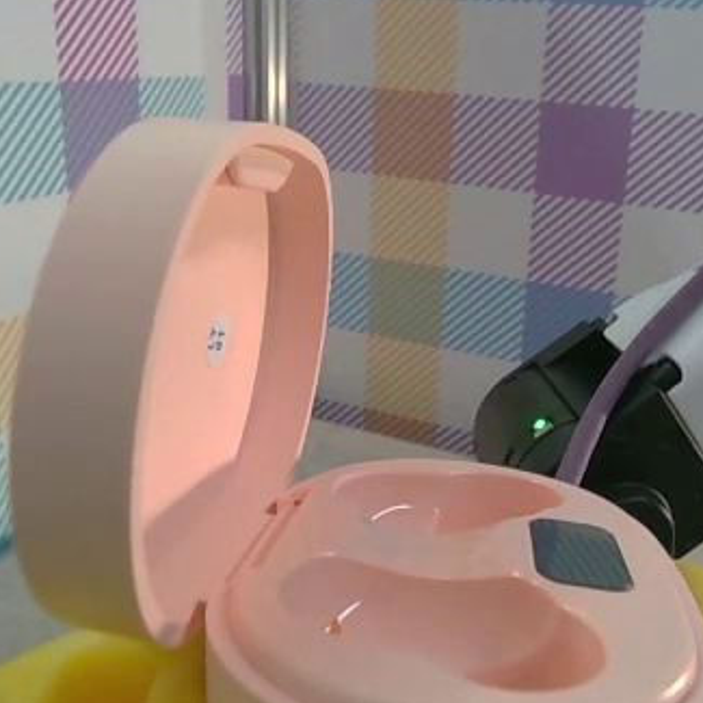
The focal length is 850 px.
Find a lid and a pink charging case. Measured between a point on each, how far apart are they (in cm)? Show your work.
Lid: pixel (156, 321), depth ≈ 5.8 cm
Pink charging case: pixel (451, 639), depth ≈ 6.7 cm
Gap in the image plane ≈ 3.2 cm
Depth gap = 6.7 − 5.8 = 0.9 cm
Straight-line distance = √(gap in the image plane² + depth gap²) = √(3.2² + 0.9²) = 3.3 cm
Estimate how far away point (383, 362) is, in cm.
93.8
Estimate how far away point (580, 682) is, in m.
0.062
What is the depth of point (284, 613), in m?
0.065
